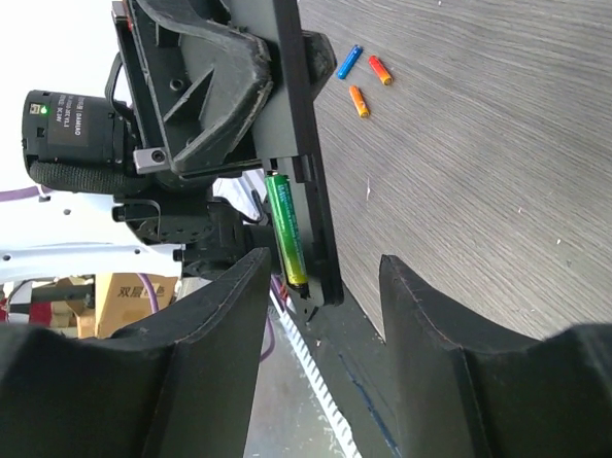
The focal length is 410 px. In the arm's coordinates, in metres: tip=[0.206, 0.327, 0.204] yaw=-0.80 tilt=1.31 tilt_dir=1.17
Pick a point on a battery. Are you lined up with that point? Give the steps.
Battery: at (278, 187)
Going straight down, the gripper lands at: (323, 259)
Offset right in the image ≈ -0.002 m
Offset up in the image ≈ 0.025 m
Image right, in the arm's axes = (cos(yaw), sin(yaw)) = (cos(-0.80), sin(-0.80)) = (0.697, -0.717)
Image up, in the arm's axes = (-sin(yaw), cos(yaw)) = (0.717, 0.697)
Move = offset right × image right + offset up × image up = -0.002 × (0.697, -0.717) + 0.025 × (0.717, 0.697) = (0.017, 0.019) m
Target = tip + move = (0.206, 0.327) + (0.017, 0.019) = (0.223, 0.346) m
Length of the move = √(0.017² + 0.019²) = 0.025 m
Lined up (within 0.02 m)? 0.025 ≥ 0.02, so no
